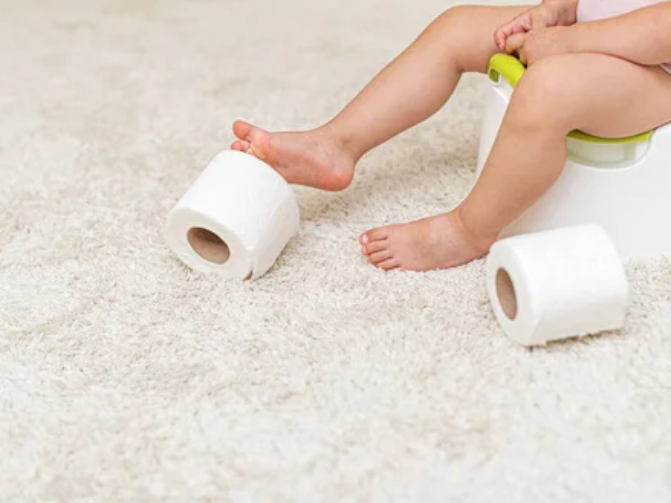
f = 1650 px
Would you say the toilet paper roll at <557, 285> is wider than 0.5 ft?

no

